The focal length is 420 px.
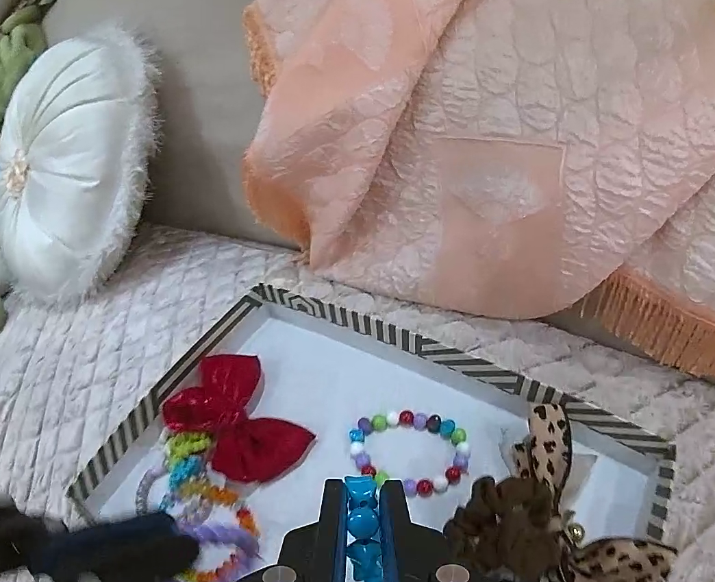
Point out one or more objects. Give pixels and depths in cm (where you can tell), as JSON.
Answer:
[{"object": "brown scrunchie", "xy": [508, 524], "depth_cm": 16.6}, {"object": "blue bead bracelet", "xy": [362, 526]}, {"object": "leopard bow", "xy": [549, 442], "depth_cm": 21.0}, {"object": "white furry round cushion", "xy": [70, 161], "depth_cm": 37.3}, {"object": "striped-rim tray", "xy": [350, 315], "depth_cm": 30.2}]

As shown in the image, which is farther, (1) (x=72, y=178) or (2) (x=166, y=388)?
(1) (x=72, y=178)

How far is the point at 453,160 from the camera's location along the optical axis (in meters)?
0.292

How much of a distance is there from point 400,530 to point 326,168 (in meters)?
0.292

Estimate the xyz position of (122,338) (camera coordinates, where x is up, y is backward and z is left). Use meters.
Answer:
(-0.038, -0.387, 0.242)

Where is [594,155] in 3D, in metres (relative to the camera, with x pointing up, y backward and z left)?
(0.089, -0.218, -0.140)

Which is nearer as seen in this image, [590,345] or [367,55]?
[367,55]

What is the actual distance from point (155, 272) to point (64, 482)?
273 mm

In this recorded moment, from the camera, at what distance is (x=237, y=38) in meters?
0.367

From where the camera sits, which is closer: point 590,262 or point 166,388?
point 590,262

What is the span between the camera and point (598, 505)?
197 millimetres

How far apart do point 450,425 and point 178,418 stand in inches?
7.06

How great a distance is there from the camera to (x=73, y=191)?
0.380m

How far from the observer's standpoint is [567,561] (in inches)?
6.15

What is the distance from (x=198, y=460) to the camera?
0.802 ft

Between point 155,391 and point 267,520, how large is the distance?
12.5 cm

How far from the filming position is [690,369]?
0.774ft

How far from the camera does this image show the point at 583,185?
0.749 ft
